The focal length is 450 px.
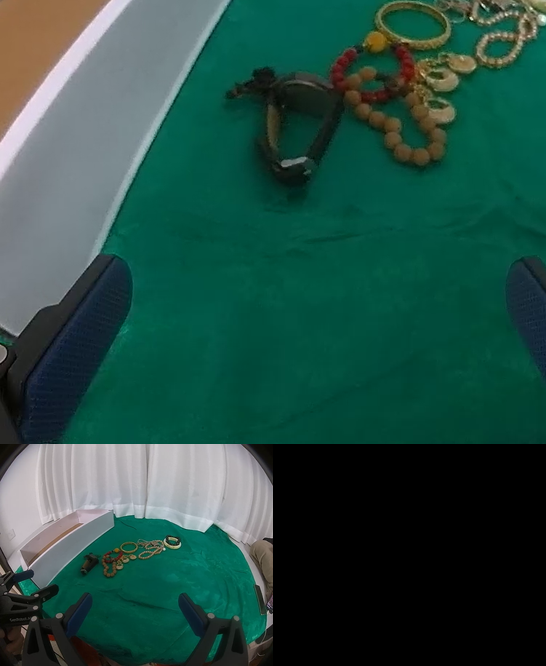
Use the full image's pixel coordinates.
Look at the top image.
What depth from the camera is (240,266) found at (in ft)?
0.786

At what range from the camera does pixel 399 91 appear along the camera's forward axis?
0.968ft

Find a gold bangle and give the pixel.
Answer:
(414, 22)

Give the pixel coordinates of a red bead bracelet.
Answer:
[371, 70]

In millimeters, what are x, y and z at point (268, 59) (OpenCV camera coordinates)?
(-5, -125, 332)

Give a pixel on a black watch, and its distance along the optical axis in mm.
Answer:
[295, 123], 293 mm

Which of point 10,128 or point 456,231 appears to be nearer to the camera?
point 10,128

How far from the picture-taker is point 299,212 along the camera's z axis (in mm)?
257

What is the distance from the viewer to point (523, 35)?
12.79 inches

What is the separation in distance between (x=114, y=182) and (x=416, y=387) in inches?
7.94

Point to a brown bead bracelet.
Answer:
[404,133]

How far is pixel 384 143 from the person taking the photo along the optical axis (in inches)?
10.96

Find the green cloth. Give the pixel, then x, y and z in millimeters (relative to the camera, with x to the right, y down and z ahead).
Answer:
(321, 267), at (25, 24, 235)

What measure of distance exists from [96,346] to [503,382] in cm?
18.9

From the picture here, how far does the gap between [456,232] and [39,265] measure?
0.221 m

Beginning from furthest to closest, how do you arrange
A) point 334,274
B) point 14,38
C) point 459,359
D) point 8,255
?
point 14,38 > point 334,274 > point 459,359 > point 8,255

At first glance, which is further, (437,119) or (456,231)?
(437,119)

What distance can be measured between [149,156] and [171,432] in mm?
172

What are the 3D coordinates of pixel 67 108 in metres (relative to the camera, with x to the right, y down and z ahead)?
(-0.102, -0.051, 0.198)

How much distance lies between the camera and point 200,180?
0.274 meters

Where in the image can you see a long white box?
(88, 80)

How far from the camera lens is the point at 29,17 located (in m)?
0.388

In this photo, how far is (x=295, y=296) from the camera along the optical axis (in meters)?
0.228
